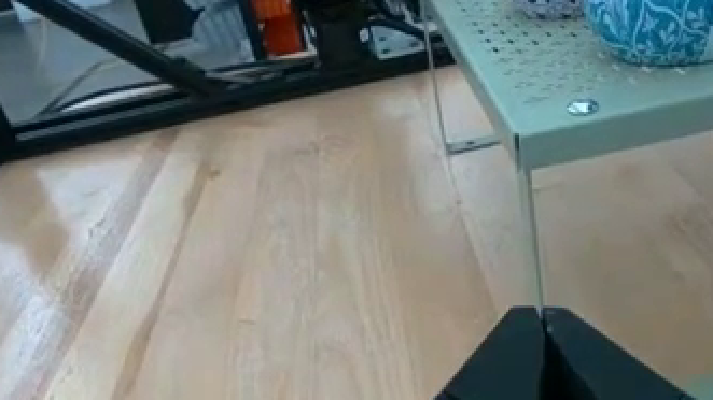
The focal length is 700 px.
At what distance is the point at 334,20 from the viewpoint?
27.94 inches

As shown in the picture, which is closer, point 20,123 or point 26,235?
point 26,235

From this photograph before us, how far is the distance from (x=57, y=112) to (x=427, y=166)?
47.7 cm

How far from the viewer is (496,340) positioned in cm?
8.9

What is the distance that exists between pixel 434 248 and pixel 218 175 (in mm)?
246

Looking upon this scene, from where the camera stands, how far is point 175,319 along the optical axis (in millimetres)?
416

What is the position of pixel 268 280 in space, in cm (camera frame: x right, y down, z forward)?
(-5.1, 4.8, 42.9)

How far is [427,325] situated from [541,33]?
0.511ft

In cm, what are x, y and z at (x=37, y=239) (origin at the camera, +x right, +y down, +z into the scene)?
(-23.6, 3.1, 56.6)

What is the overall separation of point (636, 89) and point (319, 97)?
54.1 cm

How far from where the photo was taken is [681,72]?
0.679 feet

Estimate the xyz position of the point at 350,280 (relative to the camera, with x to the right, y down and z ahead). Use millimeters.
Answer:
(-2, 47, 406)

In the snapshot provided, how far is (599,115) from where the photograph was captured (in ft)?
0.639

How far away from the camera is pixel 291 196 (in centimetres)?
52.8

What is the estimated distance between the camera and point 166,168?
64.1 cm

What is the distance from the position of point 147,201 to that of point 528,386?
21.34 inches

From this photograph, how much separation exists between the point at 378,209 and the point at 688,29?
29.2cm

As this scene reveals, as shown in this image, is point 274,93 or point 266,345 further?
point 274,93

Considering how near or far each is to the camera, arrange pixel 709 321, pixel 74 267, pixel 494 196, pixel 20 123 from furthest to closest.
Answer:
pixel 20 123 > pixel 74 267 > pixel 494 196 > pixel 709 321

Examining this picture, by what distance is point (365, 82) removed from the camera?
28.93 inches

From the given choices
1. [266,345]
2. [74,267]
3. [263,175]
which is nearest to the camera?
[266,345]

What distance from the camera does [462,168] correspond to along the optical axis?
0.499m
